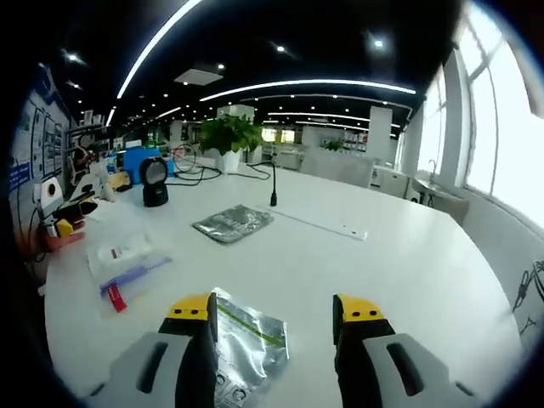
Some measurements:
I need to know: is the round white table @ <408, 255> over 0.6 m from the camera? no
Give me the direct distance from the round white table @ <408, 255> to the point at <346, 86>. (Unit: m) roughly 4.76 m
Does the camera see the point at <326, 223> from a shorter distance than the point at <289, 76>? yes
